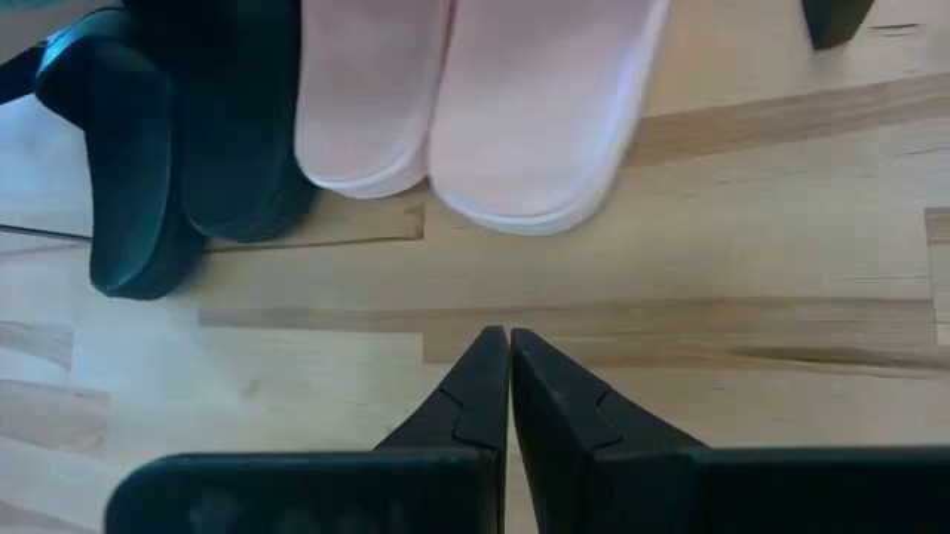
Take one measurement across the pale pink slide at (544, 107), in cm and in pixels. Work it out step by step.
True span ≈ 7.9 cm
Edges: (441, 86), (635, 126)
Apparent span = sqrt((635 - 441)^2 + (126 - 86)^2) = 198 px
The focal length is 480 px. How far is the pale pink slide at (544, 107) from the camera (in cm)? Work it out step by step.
Depth = focal length * true span / apparent span = 480 * 7.9 / 198 = 19.2 cm
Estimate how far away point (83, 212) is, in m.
0.346
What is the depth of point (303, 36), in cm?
23.7
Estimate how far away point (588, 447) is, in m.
0.060
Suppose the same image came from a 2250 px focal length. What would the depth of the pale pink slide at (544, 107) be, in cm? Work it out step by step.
Depth = focal length * true span / apparent span = 2250 * 7.9 / 198 = 89.8 cm
